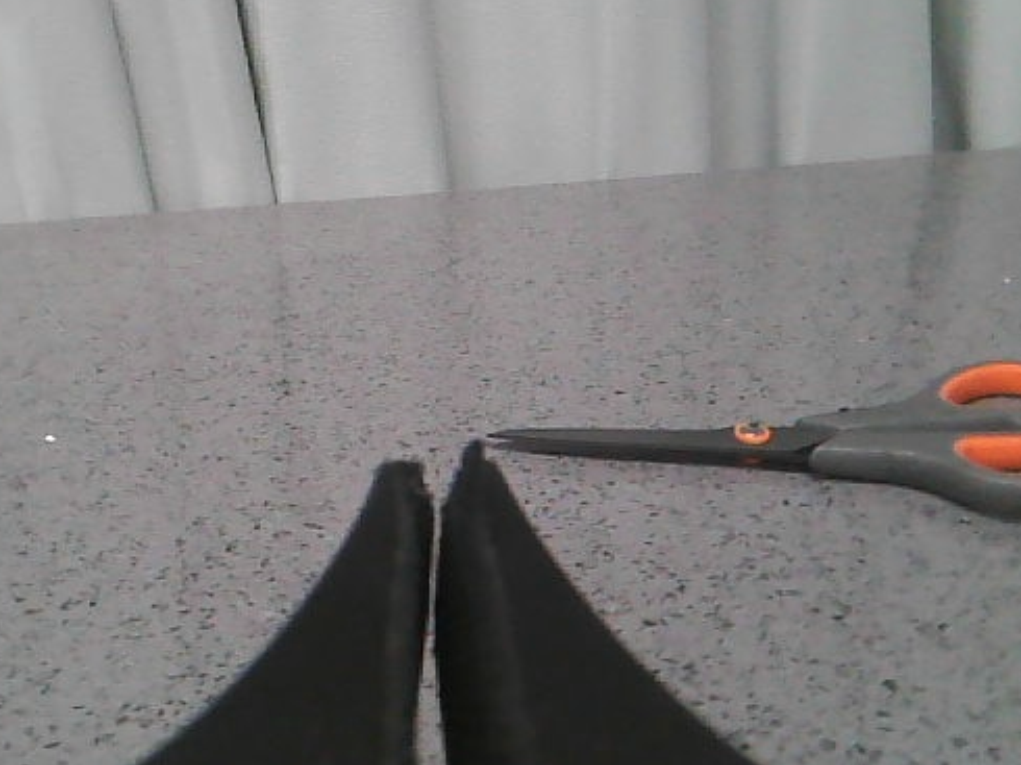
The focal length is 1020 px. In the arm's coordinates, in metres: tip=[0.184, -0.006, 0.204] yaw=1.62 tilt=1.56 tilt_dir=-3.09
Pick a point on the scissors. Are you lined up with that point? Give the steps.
Scissors: pixel (999, 438)
Spot straight below the gripper: below the picture
Gap right in the picture ≈ 0.161 m
Gap up in the picture ≈ 0.158 m
Picture right, in the arm's axes = (cos(yaw), sin(yaw)) = (cos(1.62), sin(1.62)) = (-0.049, 0.999)
Picture up, in the arm's axes = (-sin(yaw), cos(yaw)) = (-0.999, -0.049)
Move = gap right · picture right + gap up · picture up = 0.161 · (-0.049, 0.999) + 0.158 · (-0.999, -0.049) = (-0.166, 0.153) m
New position = tip + move = (0.184, -0.006) + (-0.166, 0.153) = (0.018, 0.147) m
Length of the move = √((-0.166)² + 0.153²) = 0.226 m
Lined up (within 0.02 m)? 0.226 ≥ 0.02, so no
